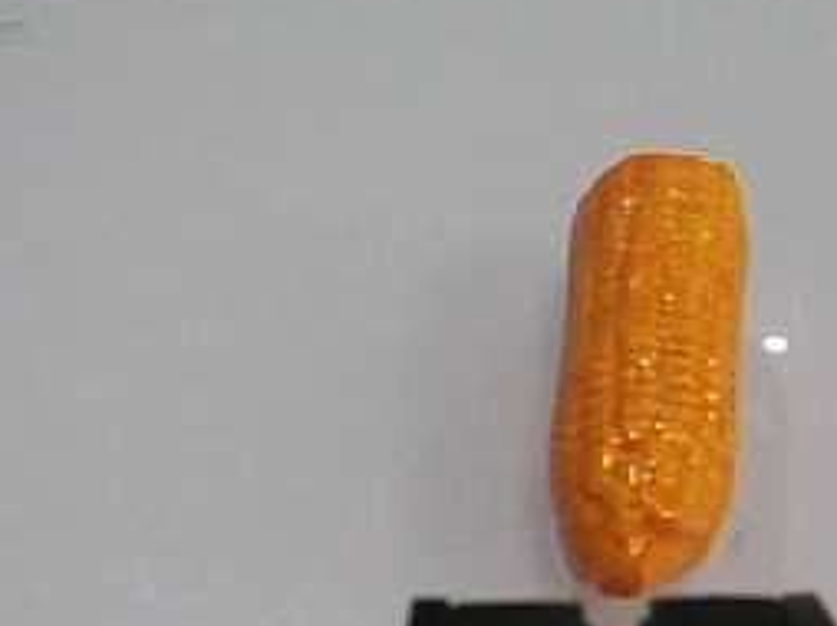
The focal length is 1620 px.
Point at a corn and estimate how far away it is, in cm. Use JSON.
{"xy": [654, 364], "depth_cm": 33.7}
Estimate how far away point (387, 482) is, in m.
0.364
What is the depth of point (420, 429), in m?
0.380
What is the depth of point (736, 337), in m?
0.361
